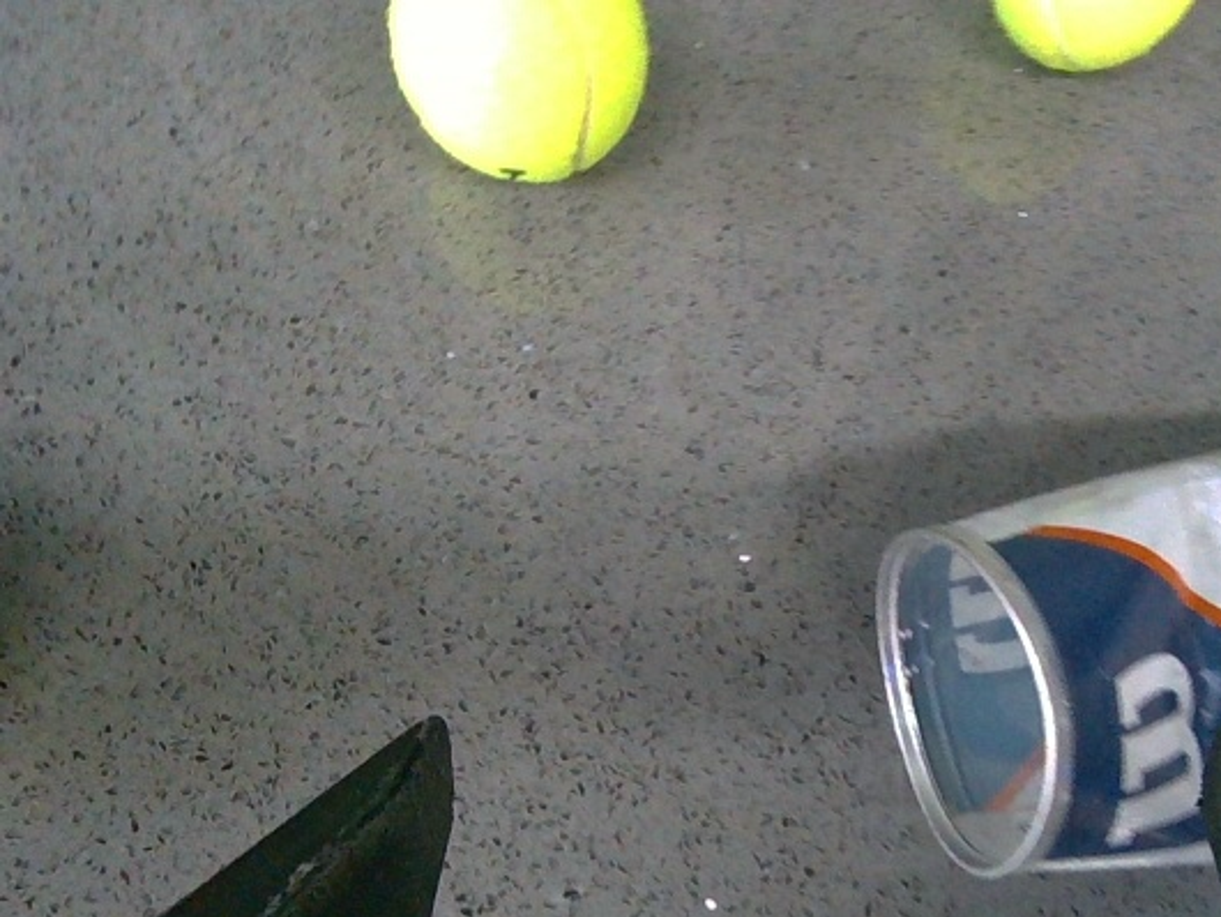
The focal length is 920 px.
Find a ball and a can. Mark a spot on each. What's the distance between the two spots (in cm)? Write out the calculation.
Ball: at (524, 86), depth ≈ 22.3 cm
Can: at (1077, 634), depth ≈ 17.7 cm
Difference across the image ≈ 17.5 cm
Depth difference = 22.3 − 17.7 = 4.6 cm
Distance = √(difference across the image² + depth difference²) = √(17.5² + 4.6²) = 18.1 cm
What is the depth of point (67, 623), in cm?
20.4
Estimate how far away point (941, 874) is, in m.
0.220
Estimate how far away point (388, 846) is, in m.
0.084
